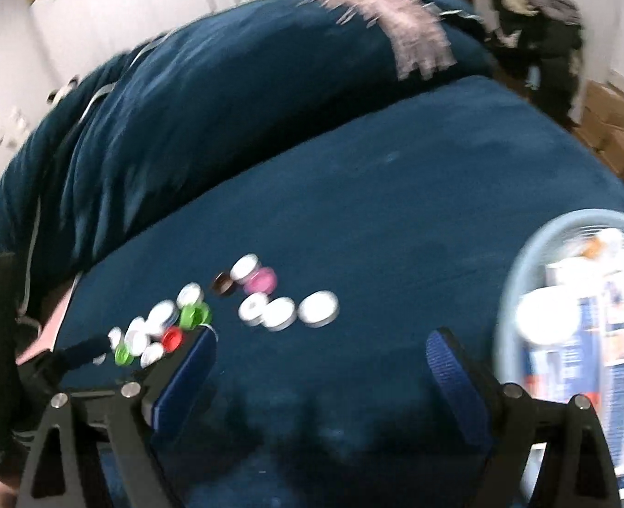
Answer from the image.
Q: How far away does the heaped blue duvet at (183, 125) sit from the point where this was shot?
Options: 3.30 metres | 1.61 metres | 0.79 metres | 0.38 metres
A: 0.38 metres
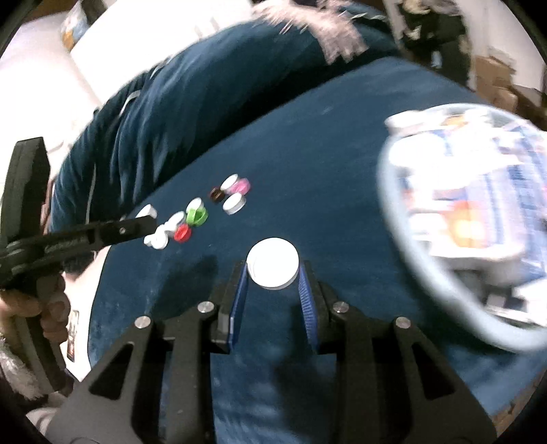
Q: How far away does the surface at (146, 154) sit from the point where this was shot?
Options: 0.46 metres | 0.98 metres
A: 0.46 metres
